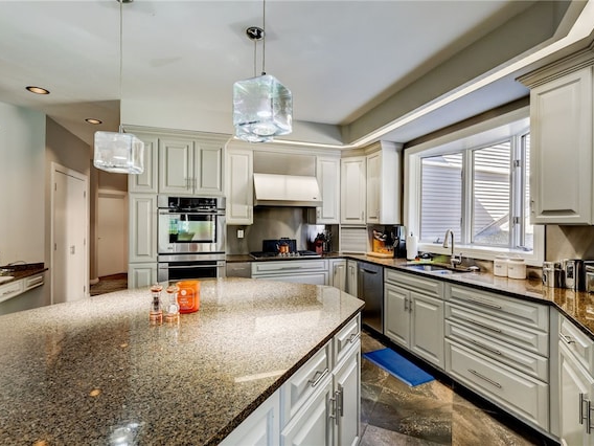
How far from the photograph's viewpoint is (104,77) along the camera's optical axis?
291 cm

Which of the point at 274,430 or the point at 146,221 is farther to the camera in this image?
the point at 146,221

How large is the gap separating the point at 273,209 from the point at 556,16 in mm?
3459

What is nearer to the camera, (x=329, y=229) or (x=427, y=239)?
(x=427, y=239)

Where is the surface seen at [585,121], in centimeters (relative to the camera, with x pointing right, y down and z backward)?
(174, -61, -182)

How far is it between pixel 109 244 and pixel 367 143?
20.5 ft

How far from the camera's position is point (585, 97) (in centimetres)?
182

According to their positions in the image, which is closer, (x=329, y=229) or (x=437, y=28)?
(x=437, y=28)

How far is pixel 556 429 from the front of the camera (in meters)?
1.74

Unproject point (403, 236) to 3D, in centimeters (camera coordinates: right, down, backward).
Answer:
(139, 17, -401)

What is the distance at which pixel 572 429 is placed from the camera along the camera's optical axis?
1507 mm

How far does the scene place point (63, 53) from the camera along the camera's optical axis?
8.22ft

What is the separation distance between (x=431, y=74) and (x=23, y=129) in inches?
174

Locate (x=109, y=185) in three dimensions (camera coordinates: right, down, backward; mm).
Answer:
(-4229, -839, -7198)

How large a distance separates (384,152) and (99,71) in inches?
123

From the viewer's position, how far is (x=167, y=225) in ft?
11.7

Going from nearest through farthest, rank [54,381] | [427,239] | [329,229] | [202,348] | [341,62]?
[54,381] < [202,348] < [341,62] < [427,239] < [329,229]

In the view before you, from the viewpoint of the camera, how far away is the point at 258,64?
102 inches

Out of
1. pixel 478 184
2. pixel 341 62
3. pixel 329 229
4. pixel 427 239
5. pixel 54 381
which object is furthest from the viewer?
pixel 329 229

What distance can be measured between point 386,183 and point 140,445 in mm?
3791

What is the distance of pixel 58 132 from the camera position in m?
4.22

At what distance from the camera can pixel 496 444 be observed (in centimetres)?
183

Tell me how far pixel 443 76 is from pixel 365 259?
215 cm
